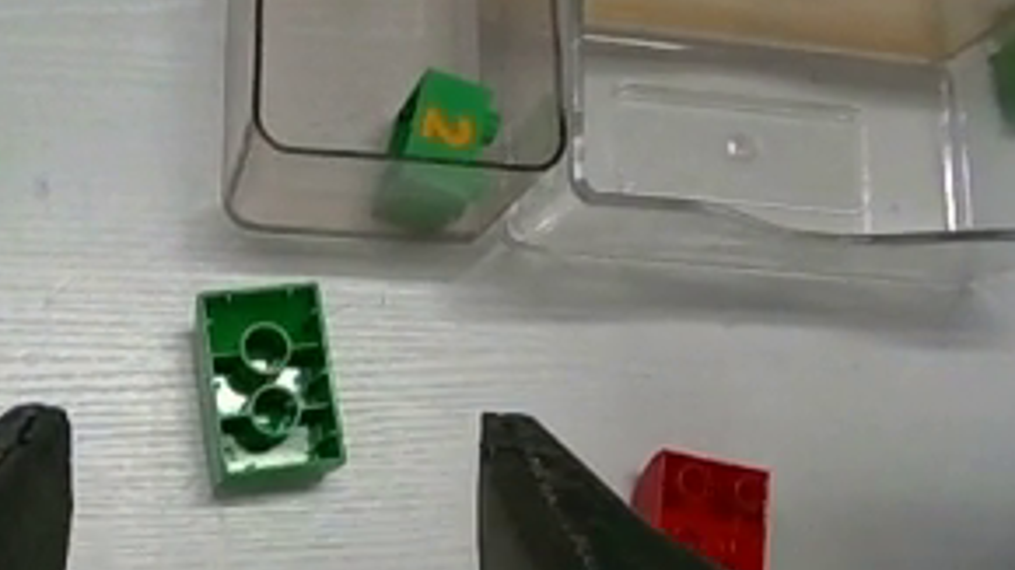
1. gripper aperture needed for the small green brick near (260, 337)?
3.3cm.
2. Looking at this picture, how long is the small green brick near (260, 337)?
5.0cm.
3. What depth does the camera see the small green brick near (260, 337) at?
35.7cm.
